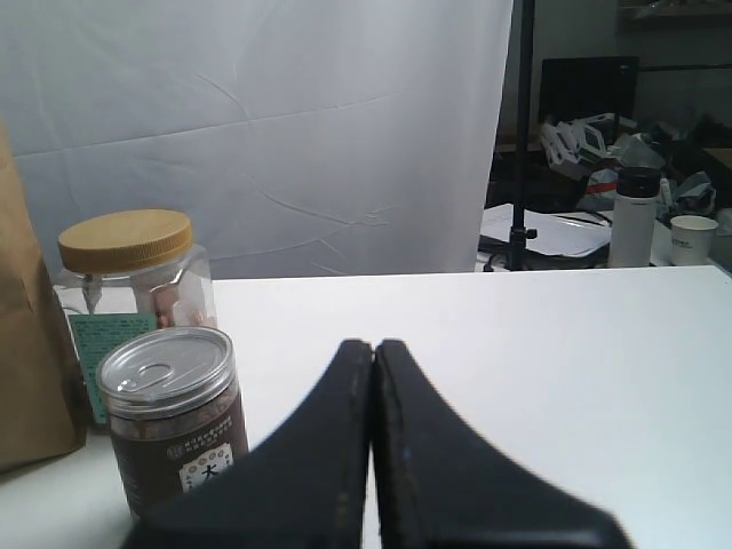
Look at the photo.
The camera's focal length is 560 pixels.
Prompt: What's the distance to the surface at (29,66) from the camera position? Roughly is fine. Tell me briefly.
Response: Roughly 980 mm.

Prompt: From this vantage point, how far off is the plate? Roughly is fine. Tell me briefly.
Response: I can't tell, because I don't see any plate.

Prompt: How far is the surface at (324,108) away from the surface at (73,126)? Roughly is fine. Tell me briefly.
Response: About 450 mm apart.

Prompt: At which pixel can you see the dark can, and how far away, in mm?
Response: (172,418), 305 mm

